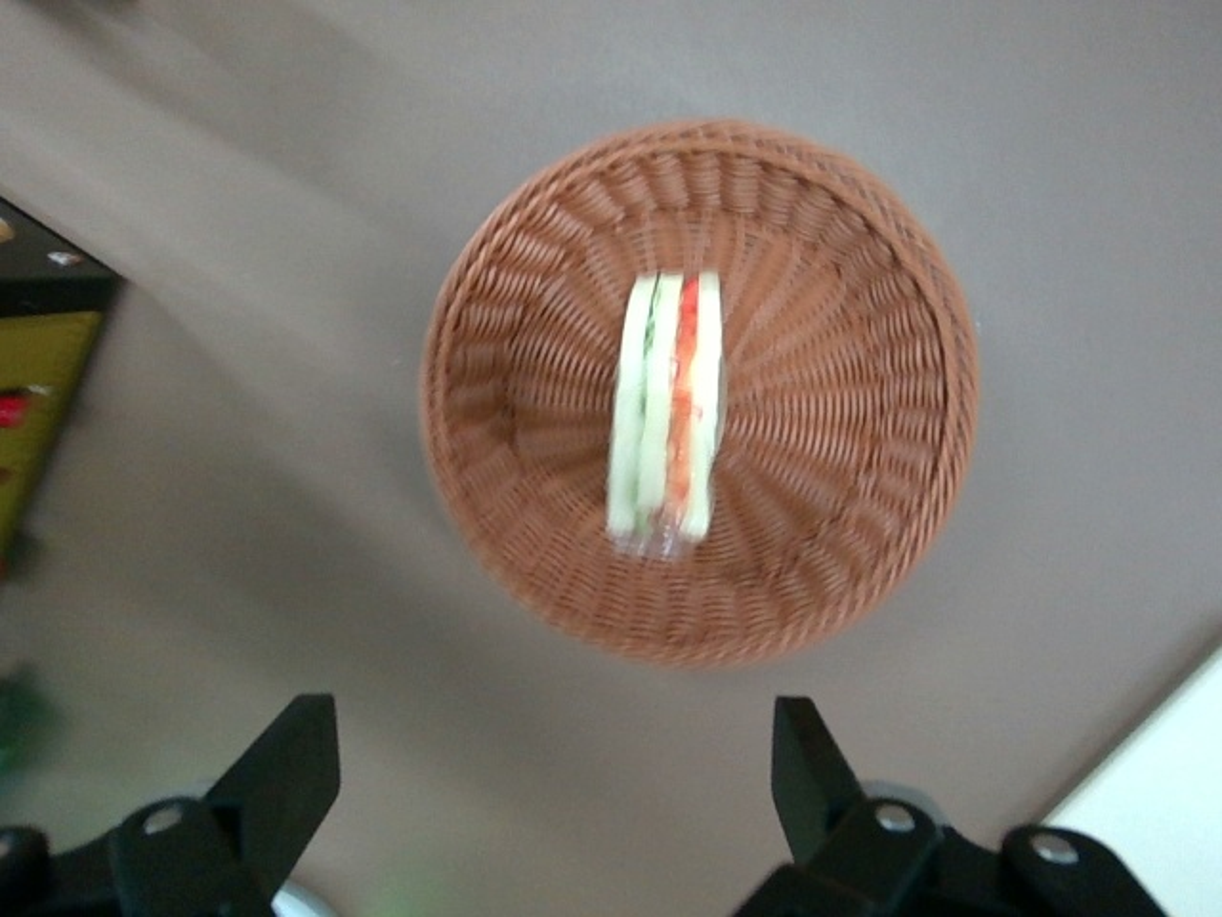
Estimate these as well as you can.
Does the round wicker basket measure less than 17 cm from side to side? No
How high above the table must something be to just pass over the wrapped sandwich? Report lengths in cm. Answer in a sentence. Measured up from the table, the highest point of the wrapped sandwich is at 12.5 cm.
